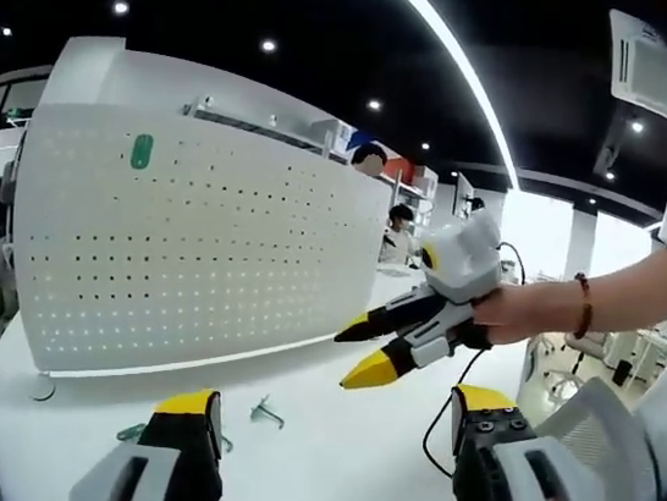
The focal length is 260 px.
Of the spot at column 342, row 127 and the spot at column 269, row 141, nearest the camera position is the spot at column 269, row 141.
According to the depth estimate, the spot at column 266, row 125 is 2.2 meters from the camera.
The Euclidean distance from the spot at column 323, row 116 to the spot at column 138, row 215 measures 3.6 meters.
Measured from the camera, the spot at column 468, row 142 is 3.9 meters away.
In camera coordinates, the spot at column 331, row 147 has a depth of 2.9 meters.
